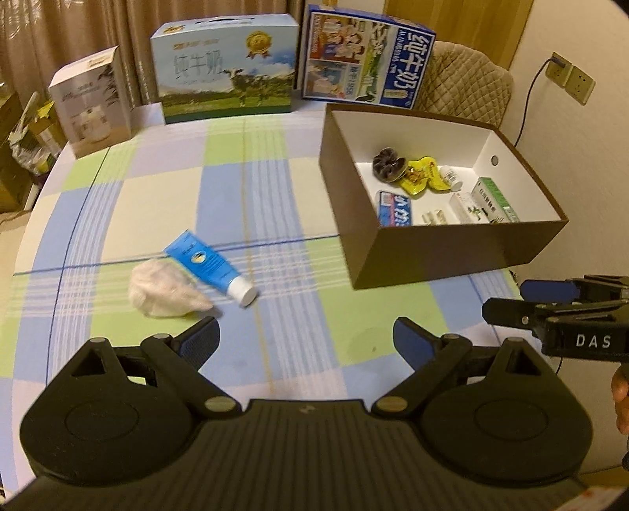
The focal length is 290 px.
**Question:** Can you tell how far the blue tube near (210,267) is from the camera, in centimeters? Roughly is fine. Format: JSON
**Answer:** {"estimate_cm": 34}

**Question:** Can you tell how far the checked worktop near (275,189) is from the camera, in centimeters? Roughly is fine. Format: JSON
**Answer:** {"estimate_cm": 44}

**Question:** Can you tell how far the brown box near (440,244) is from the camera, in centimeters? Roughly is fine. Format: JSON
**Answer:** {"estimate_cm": 30}

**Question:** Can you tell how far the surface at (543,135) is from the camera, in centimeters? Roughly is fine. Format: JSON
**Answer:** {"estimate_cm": 63}

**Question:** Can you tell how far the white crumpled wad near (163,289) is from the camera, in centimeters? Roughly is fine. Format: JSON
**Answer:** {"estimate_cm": 26}

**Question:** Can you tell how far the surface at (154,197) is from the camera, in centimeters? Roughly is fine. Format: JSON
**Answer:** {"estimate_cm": 41}

